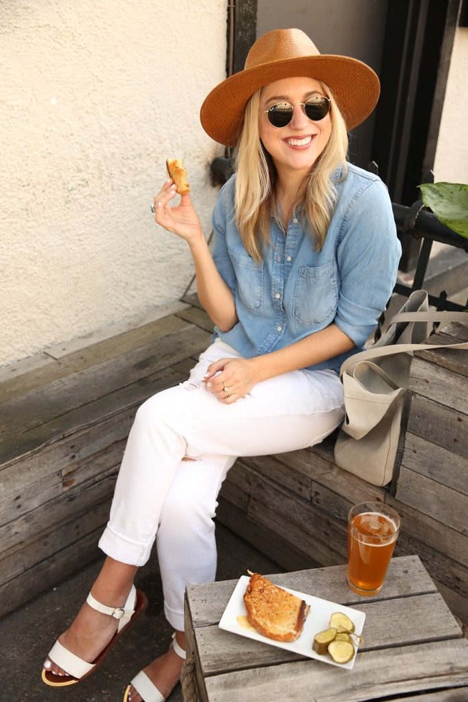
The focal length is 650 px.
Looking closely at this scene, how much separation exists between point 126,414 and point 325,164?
1.09 metres

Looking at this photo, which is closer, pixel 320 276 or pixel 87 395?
pixel 320 276

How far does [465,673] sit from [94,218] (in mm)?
2123

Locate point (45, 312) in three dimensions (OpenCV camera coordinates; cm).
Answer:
(-77, -16, 268)

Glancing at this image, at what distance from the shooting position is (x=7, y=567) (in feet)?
6.83

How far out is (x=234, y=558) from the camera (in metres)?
2.41

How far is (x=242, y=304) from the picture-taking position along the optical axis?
7.03ft

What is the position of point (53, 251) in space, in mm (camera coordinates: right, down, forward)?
(-721, -397, 2603)

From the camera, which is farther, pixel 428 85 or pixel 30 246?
pixel 428 85

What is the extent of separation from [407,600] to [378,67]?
11.2ft

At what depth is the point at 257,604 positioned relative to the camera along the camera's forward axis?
4.62 feet

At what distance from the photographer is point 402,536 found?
1878 millimetres

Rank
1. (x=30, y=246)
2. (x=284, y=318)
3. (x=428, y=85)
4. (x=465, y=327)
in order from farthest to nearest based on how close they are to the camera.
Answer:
(x=428, y=85) > (x=30, y=246) > (x=284, y=318) > (x=465, y=327)

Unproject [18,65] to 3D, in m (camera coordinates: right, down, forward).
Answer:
(-0.74, -0.99, 2.24)

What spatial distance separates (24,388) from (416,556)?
60.4 inches

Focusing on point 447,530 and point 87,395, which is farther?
point 87,395

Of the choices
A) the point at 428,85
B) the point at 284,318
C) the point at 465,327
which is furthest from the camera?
the point at 428,85

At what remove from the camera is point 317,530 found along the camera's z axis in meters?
2.10

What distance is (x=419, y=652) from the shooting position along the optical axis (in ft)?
4.48

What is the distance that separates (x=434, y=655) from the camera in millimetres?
1359

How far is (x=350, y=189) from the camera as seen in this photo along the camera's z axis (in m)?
1.87

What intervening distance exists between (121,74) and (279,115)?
3.48 ft

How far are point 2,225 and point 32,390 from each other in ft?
2.02
